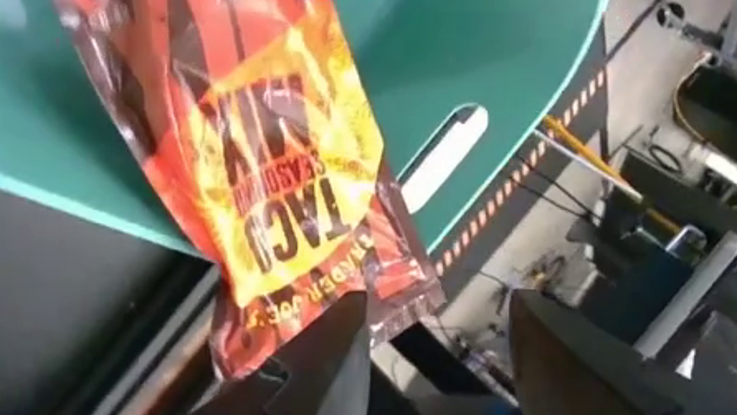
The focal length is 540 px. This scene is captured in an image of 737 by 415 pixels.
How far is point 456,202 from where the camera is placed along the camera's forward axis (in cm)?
19.1

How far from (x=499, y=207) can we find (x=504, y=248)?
43.9 centimetres

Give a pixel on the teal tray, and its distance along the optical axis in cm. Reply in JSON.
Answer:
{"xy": [503, 32], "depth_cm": 18.4}

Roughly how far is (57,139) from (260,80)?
5.0cm

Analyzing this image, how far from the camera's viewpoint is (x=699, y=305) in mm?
556

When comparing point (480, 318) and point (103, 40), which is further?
point (480, 318)

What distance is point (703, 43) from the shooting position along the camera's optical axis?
105.54 inches

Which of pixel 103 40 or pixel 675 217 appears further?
pixel 675 217

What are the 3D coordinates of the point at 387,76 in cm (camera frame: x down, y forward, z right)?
(-4.8, 20.1, 0.8)

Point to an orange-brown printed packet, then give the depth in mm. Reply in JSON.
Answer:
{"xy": [263, 156], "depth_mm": 147}

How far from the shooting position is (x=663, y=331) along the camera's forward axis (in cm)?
52.4

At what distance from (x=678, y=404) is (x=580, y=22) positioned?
0.142 metres

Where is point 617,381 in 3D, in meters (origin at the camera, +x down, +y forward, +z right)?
(0.022, 0.065, 0.031)

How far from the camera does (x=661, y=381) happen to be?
65mm

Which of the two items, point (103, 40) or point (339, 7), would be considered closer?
point (103, 40)

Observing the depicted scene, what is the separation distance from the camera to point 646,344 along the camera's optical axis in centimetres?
51.8

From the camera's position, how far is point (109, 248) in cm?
19.4

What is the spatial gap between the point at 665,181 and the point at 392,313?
3.680m

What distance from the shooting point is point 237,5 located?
133 millimetres
